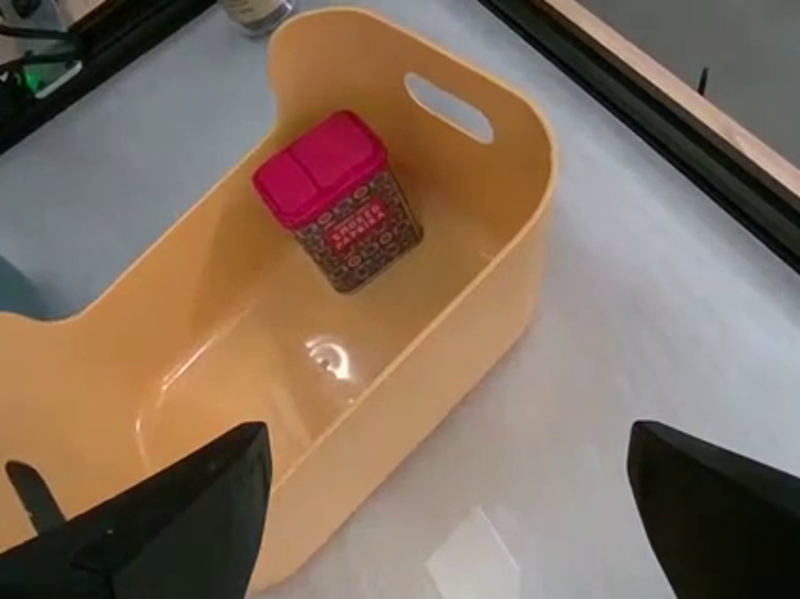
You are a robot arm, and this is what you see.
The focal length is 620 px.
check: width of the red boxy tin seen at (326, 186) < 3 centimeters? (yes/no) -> no
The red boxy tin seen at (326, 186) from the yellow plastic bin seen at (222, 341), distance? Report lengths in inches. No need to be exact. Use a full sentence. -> The direct distance between the red boxy tin seen at (326, 186) and the yellow plastic bin seen at (222, 341) works out to 5 inches.
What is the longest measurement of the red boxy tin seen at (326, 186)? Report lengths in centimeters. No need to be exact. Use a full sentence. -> The longest visible dimension of the red boxy tin seen at (326, 186) is 9 centimeters.
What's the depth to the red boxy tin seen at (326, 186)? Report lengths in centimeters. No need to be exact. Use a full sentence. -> Along the camera's viewing axis, the red boxy tin seen at (326, 186) is 31 centimeters out.
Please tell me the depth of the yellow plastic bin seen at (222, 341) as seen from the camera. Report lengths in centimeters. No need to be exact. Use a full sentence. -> Measured from the camera, the yellow plastic bin seen at (222, 341) is 39 centimeters away.
